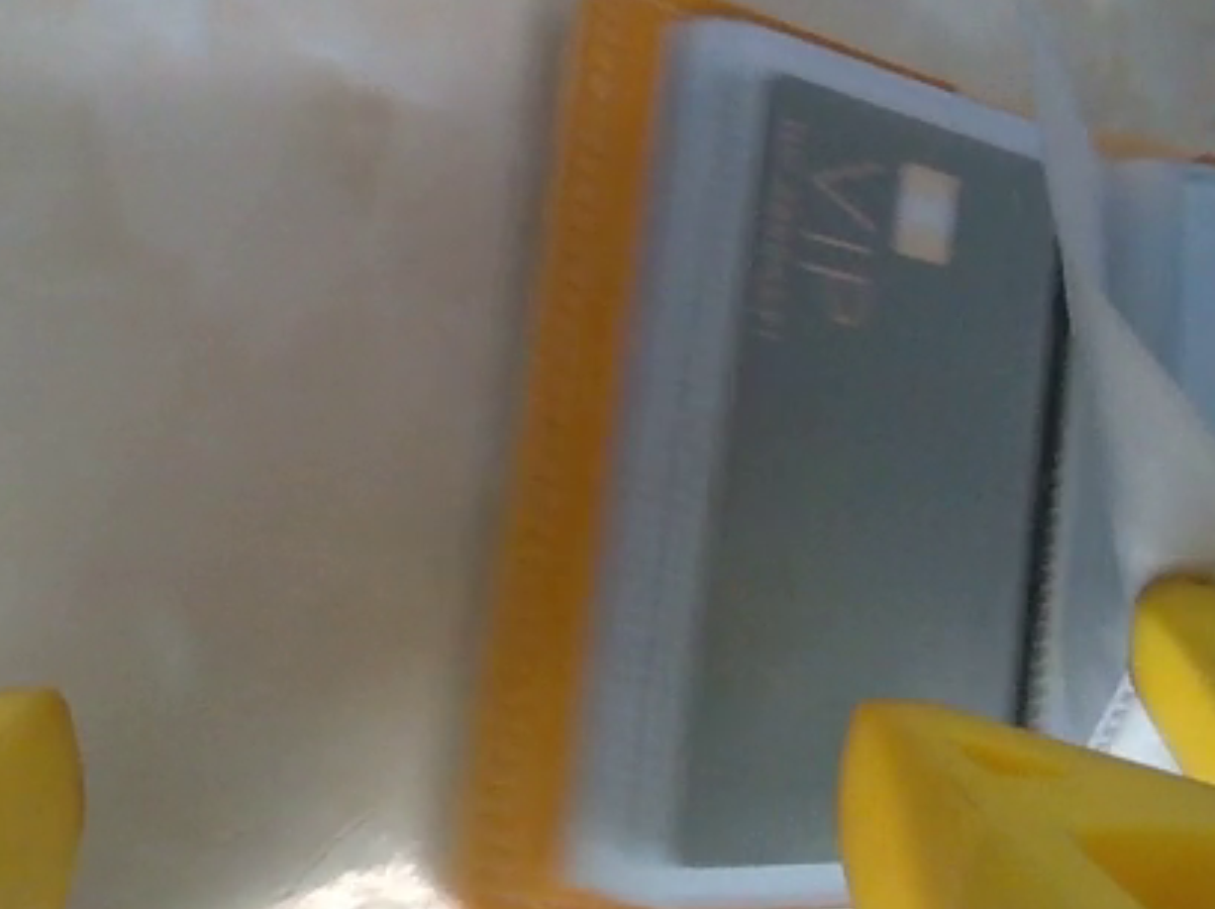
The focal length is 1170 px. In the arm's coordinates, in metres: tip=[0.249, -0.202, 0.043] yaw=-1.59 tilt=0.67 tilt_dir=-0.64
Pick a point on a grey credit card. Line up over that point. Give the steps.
Grey credit card: pixel (901, 467)
Where the gripper would land: (334, 677)
Gap right in the picture ≈ 0.063 m
Gap up in the picture ≈ 0.021 m
Picture right, in the arm's axes = (cos(yaw), sin(yaw)) = (cos(-1.59), sin(-1.59)) = (-0.019, -1.000)
Picture up, in the arm's axes = (-sin(yaw), cos(yaw)) = (1.000, -0.019)
Move = gap right * picture right + gap up * picture up = 0.063 * (-0.019, -1.000) + 0.021 * (1.000, -0.019) = (0.020, -0.063) m
Target = tip + move = (0.249, -0.202) + (0.020, -0.063) = (0.269, -0.265) m
Distance to move = sqrt(0.020^2 + (-0.063)^2) = 0.066 m
Lined up already (within 0.02 m)? 0.066 >= 0.02, so no
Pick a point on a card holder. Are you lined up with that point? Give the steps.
Card holder: pixel (545, 497)
Where the gripper would land: (334, 677)
Gap right in the picture ≈ 0.022 m
Gap up in the picture ≈ 0.018 m
Picture right, in the arm's axes = (cos(yaw), sin(yaw)) = (cos(-1.59), sin(-1.59)) = (-0.019, -1.000)
Picture up, in the arm's axes = (-sin(yaw), cos(yaw)) = (1.000, -0.019)
Move = gap right * picture right + gap up * picture up = 0.022 * (-0.019, -1.000) + 0.018 * (1.000, -0.019) = (0.018, -0.022) m
Target = tip + move = (0.249, -0.202) + (0.018, -0.022) = (0.267, -0.224) m
Distance to move = sqrt(0.018^2 + (-0.022)^2) = 0.028 m
Lined up (within 0.02 m)? 0.028 >= 0.02, so no
